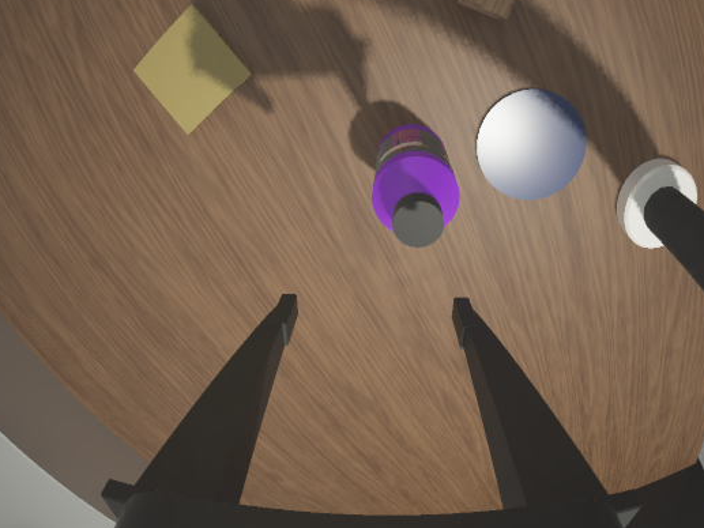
d(the coaster at pixel (531, 143), the bottle at pixel (414, 185)) (metres): 0.145
distance camera to the surface at (243, 119) (metres): 0.333
the tile at pixel (192, 70) camera distance (metres): 0.306
